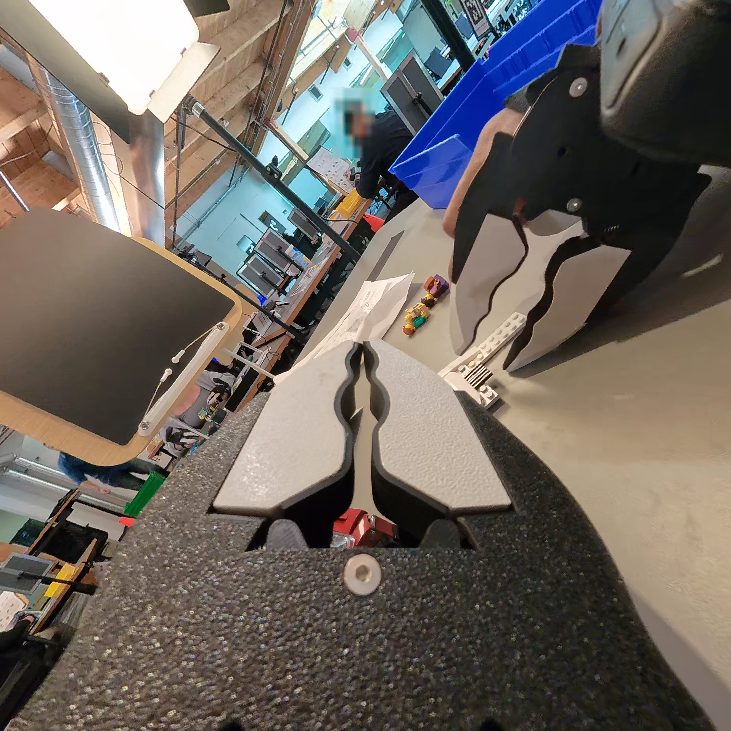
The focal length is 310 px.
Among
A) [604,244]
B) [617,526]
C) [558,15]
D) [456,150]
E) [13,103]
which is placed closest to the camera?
[617,526]

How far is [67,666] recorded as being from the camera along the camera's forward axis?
4.3 cm

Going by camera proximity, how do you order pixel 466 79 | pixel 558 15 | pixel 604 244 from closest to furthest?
pixel 604 244 < pixel 558 15 < pixel 466 79

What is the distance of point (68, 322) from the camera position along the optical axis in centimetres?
47.3

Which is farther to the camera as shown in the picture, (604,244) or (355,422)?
(355,422)

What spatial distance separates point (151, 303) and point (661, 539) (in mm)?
634

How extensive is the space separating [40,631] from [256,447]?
466.2 centimetres

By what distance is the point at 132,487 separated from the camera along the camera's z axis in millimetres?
2626

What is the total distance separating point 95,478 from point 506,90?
11.357 feet

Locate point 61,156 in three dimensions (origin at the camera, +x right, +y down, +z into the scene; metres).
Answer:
(-3.354, -2.302, 3.385)

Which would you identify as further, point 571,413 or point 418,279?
point 418,279

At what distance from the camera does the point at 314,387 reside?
3.82 inches

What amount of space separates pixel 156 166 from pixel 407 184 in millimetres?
4166

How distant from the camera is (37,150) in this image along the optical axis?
128.17 inches

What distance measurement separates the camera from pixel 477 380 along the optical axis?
22.3 cm

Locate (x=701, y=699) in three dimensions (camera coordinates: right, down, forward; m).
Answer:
(0.099, 0.098, 0.090)

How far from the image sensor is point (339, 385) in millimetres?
98

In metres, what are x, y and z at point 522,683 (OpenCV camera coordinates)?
(0.020, 0.041, 0.039)

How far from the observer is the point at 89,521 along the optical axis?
4.772 metres

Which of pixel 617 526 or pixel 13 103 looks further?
pixel 13 103

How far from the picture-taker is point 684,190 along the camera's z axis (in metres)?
0.129

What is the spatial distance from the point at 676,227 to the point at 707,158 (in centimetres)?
9.7

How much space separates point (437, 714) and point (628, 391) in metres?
0.170
